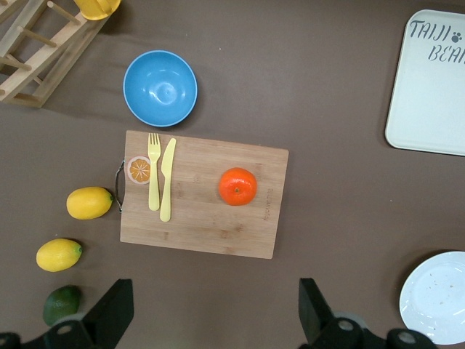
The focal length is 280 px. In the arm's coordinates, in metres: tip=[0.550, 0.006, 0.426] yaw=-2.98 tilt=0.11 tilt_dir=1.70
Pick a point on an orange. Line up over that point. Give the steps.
Orange: at (237, 182)
Going straight down, the gripper lands at: (230, 169)
Error right in the picture ≈ 0.014 m
Error up in the picture ≈ -0.020 m
Picture right, in the arm's axes = (cos(yaw), sin(yaw)) = (cos(-2.98), sin(-2.98)) = (-0.987, -0.161)
Picture up, in the arm's axes = (-sin(yaw), cos(yaw)) = (0.161, -0.987)
Move = error right · picture right + error up · picture up = 0.014 · (-0.987, -0.161) + (-0.020) · (0.161, -0.987) = (-0.017, 0.017) m
New position = tip + move = (0.550, 0.006) + (-0.017, 0.017) = (0.533, 0.023) m
Distance to move = √((-0.017)² + 0.017²) = 0.024 m
Lined up before moving (within 0.02 m)? 0.024 ≥ 0.02, so no
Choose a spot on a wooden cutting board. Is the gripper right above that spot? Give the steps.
Wooden cutting board: at (204, 225)
Going straight down, the gripper lands at: (230, 169)
Error right in the picture ≈ -0.058 m
Error up in the picture ≈ -0.122 m
Picture right, in the arm's axes = (cos(yaw), sin(yaw)) = (cos(-2.98), sin(-2.98)) = (-0.987, -0.161)
Picture up, in the arm's axes = (-sin(yaw), cos(yaw)) = (0.161, -0.987)
Move = error right · picture right + error up · picture up = -0.058 · (-0.987, -0.161) + (-0.122) · (0.161, -0.987) = (0.038, 0.130) m
New position = tip + move = (0.550, 0.006) + (0.038, 0.130) = (0.588, 0.136) m
Distance to move = √(0.038² + 0.130²) = 0.135 m
Lined up (within 0.02 m)? 0.135 ≥ 0.02, so no
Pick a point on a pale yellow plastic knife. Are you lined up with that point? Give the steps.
Pale yellow plastic knife: at (167, 163)
Going straight down, the gripper lands at: (230, 169)
Error right in the picture ≈ -0.128 m
Error up in the picture ≈ 0.012 m
Picture right, in the arm's axes = (cos(yaw), sin(yaw)) = (cos(-2.98), sin(-2.98)) = (-0.987, -0.161)
Picture up, in the arm's axes = (-sin(yaw), cos(yaw)) = (0.161, -0.987)
Move = error right · picture right + error up · picture up = -0.128 · (-0.987, -0.161) + 0.012 · (0.161, -0.987) = (0.128, 0.009) m
New position = tip + move = (0.550, 0.006) + (0.128, 0.009) = (0.678, 0.015) m
Distance to move = √(0.128² + 0.009²) = 0.128 m
Lined up (within 0.02 m)? 0.128 ≥ 0.02, so no
